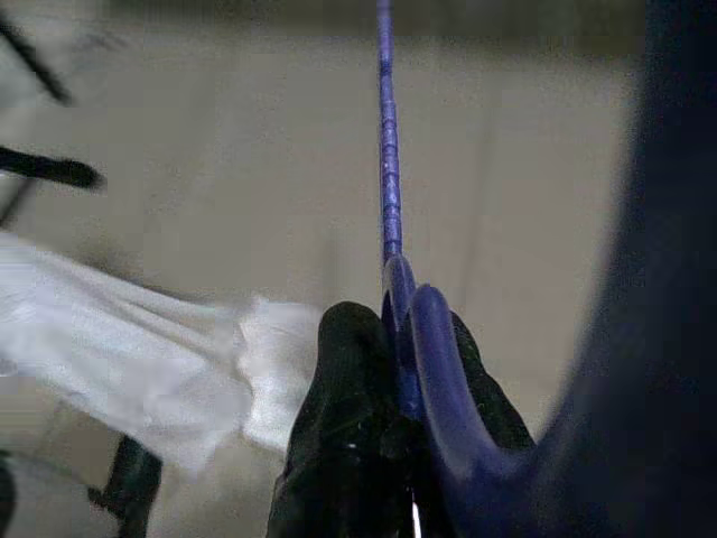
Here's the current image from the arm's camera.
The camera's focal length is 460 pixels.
Judging from the image, how far is the point at (x=429, y=297) from the point at (x=701, y=433)?
A: 0.044 meters
B: 0.063 meters
Answer: A
Quick sanity check: the point at (x=72, y=90) more than 0.5 meters out from the camera?
A: Yes
B: No
Answer: A
Please report the distance between the lens and the point at (x=701, y=433).
A: 0.162 meters
B: 0.089 meters
C: 0.049 meters
Answer: C
whats closer to the camera the point at (x=429, y=297) or the point at (x=695, y=420)
A: the point at (x=429, y=297)
B: the point at (x=695, y=420)
Answer: B
How much distance lies between the point at (x=471, y=148) and the point at (x=72, y=90), point to point?
A: 1.687 meters
B: 0.425 meters
C: 0.846 meters
Answer: C
Depth-wise, which is further back, the point at (x=700, y=47) or the point at (x=471, y=148)?
A: the point at (x=471, y=148)
B: the point at (x=700, y=47)
Answer: A
